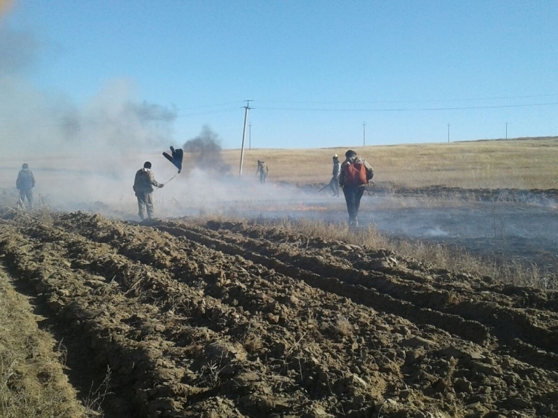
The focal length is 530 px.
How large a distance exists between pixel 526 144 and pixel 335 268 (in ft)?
250

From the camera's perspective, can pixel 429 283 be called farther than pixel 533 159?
No

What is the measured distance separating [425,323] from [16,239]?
29.4 feet

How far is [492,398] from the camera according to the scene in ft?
12.9

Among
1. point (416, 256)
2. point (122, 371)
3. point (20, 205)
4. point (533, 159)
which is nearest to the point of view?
point (122, 371)

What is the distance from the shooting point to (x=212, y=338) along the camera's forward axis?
504 cm

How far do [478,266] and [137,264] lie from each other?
5.33 metres

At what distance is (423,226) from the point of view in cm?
1366

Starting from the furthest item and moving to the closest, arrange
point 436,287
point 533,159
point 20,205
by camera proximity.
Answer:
point 533,159, point 20,205, point 436,287

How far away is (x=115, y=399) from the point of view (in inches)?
167

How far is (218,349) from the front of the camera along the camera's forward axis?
4.70 meters

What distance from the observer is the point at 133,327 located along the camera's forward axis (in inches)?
218

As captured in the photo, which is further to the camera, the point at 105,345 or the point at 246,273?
the point at 246,273

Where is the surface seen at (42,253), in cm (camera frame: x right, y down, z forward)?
(-417, 79, 931)

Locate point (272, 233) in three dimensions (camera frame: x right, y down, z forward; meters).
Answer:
(-0.13, 0.53, 11.31)

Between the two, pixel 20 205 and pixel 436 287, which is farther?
pixel 20 205

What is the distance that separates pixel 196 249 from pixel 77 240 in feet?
8.35

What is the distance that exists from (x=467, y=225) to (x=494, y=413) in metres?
10.6

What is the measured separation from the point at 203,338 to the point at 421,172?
4180cm

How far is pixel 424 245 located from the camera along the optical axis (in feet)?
34.2

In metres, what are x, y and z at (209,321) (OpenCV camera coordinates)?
(-0.75, 1.21, 5.67)

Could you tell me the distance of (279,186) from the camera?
1308 inches

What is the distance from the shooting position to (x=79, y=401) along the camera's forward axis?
4184mm
